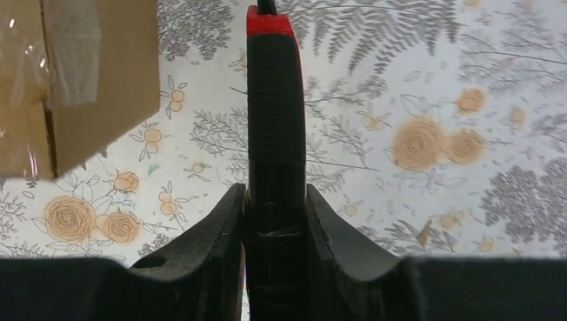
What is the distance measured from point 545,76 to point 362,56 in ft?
0.516

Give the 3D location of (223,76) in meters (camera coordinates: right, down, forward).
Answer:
(-0.046, -0.064, 0.283)

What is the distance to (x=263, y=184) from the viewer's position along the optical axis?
0.107 metres

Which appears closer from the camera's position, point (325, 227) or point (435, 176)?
point (325, 227)

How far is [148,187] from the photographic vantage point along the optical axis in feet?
0.985

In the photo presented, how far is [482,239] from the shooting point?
1.134 ft

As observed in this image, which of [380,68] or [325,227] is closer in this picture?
[325,227]

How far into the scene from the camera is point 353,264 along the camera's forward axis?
0.243ft

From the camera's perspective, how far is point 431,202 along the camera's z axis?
33.0 centimetres

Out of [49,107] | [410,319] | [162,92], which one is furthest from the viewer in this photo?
[162,92]

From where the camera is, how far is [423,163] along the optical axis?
319 mm

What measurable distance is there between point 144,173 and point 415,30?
0.786 ft

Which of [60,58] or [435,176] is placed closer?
[60,58]

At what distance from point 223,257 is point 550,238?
1.246 feet

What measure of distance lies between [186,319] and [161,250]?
3.3cm

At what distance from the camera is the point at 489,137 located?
319 millimetres

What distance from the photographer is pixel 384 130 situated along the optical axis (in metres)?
0.308

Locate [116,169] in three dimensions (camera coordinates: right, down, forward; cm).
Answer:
(-13.2, 0.7, 29.4)

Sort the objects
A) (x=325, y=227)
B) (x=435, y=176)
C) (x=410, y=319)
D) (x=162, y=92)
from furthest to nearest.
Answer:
(x=435, y=176), (x=162, y=92), (x=325, y=227), (x=410, y=319)

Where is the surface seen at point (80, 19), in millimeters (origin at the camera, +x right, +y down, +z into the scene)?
(-81, -56, 144)

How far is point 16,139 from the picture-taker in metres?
0.127

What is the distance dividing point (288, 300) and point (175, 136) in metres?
0.211

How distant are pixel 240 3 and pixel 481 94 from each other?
0.678 feet
